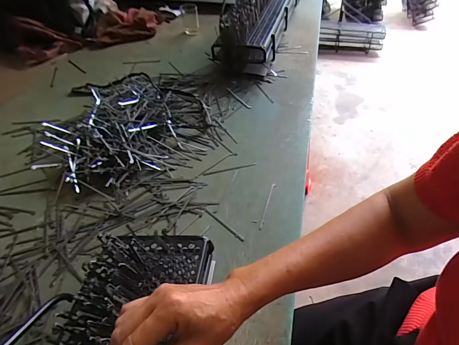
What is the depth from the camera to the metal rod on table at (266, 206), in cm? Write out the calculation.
Edges: (274, 183), (259, 230)
Physical span across the line of sight ≈ 8.9 cm
Span in pixels = √((274 − 259)² + (230 − 183)²) = 49 px
Focal length ≈ 310 px
Distance from the camera = focal length × physical span / span in pixels = 310 × 8.9 / 49 = 56.3 cm
